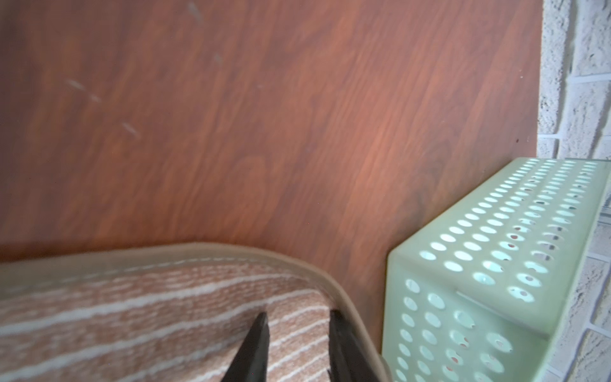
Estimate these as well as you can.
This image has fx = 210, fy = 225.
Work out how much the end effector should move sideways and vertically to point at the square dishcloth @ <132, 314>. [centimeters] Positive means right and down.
-5.0, -3.0
